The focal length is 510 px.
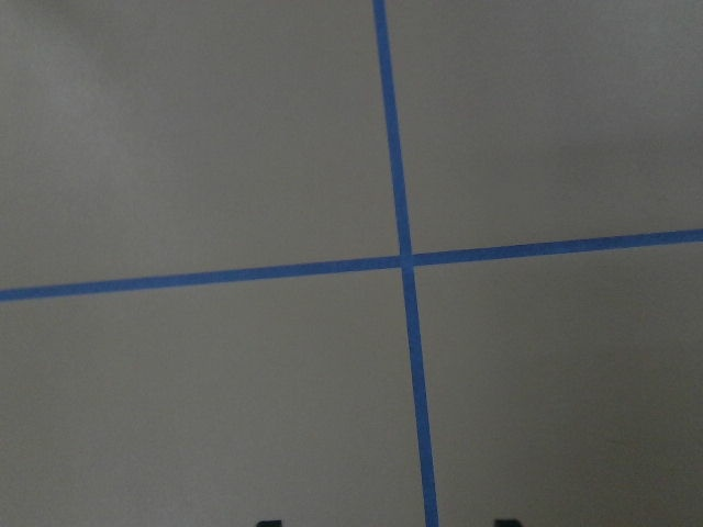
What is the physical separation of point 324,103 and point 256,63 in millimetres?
60

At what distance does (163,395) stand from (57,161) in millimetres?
197

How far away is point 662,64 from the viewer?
365 mm

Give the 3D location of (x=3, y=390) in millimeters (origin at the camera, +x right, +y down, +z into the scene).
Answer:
(-272, 97, 396)

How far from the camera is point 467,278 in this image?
0.373m

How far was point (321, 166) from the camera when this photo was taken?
38.0 centimetres

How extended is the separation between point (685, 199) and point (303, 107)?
0.284 m

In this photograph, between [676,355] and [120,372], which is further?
[120,372]

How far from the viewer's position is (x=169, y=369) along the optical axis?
0.388 metres

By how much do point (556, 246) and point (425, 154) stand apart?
11.6 cm

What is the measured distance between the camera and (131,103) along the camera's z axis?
0.389 meters

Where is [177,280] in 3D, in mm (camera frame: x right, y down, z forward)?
(-132, 11, 386)

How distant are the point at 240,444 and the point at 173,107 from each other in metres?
0.260

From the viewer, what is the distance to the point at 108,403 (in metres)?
0.391

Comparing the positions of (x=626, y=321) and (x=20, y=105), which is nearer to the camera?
(x=626, y=321)

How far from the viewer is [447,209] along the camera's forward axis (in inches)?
14.74

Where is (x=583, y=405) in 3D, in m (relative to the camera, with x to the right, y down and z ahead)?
(0.167, 0.100, 0.368)

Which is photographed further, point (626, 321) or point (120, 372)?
point (120, 372)

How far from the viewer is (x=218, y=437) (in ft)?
1.264

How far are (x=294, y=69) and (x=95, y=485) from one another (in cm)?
35.2

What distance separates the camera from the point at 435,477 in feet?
1.229
